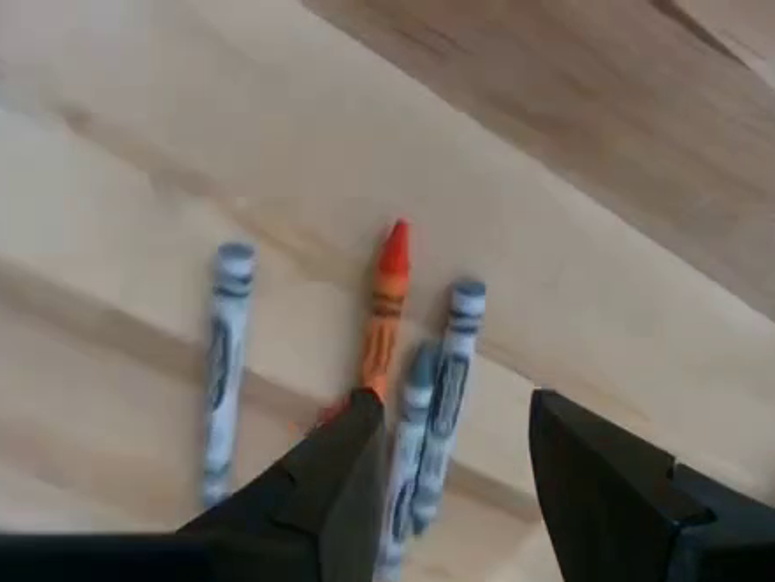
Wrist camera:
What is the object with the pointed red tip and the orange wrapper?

It is a crayon.

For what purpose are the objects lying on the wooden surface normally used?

They are normally used for drawing and colouring.

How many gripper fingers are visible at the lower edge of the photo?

Two gripper fingers are visible.

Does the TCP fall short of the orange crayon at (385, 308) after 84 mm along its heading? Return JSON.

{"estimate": false}

